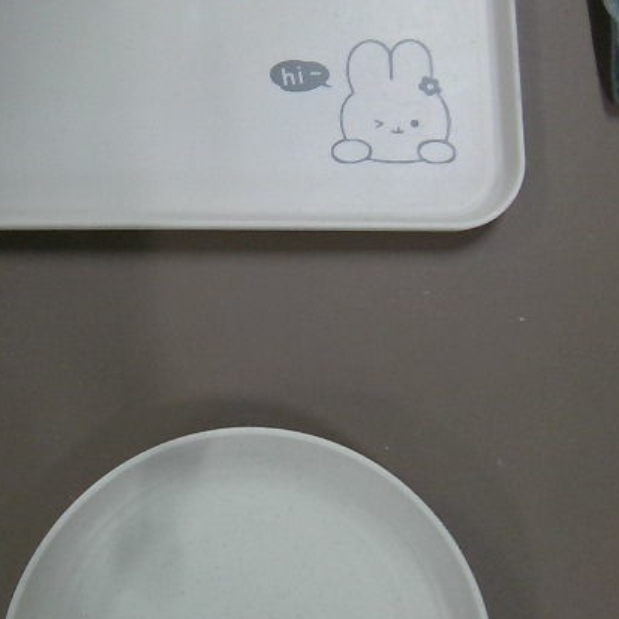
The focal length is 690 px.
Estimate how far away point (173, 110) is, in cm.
32.8
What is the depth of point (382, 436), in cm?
31.6
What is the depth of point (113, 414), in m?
0.310
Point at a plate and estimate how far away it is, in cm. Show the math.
Position in the image: (189, 591)
Edges: (24, 574), (469, 574)
Apparent span = 469 - 24 = 445 px
Real span: about 17.9 cm
Depth = focal length * real span / apparent span = 690 * 17.9 / 445 = 27.8 cm
